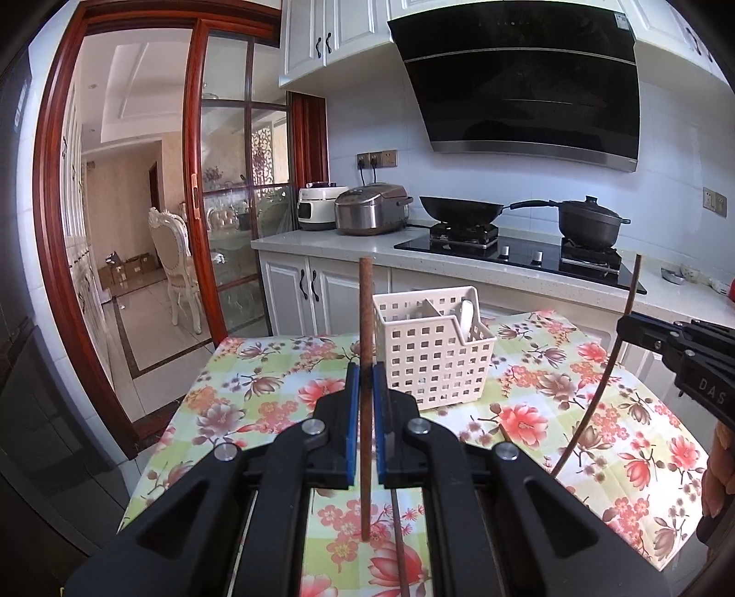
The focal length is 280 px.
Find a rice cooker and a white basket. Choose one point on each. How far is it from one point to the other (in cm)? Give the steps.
Rice cooker: pixel (371, 209), depth: about 112.3 cm
White basket: pixel (437, 358), depth: about 33.1 cm
Gap across the image: about 45.3 cm
Depth gap = 112.3 - 33.1 = 79.2 cm
Distance = sqrt(gap across the image^2 + depth gap^2) = sqrt(45.3^2 + 79.2^2) = 91.2 cm
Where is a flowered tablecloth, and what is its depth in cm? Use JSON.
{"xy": [257, 391], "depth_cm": 42.0}
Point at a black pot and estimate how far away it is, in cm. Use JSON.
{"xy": [590, 225], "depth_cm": 62.1}
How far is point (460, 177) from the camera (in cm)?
117.9
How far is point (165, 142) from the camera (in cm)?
332.8
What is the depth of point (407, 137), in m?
1.255
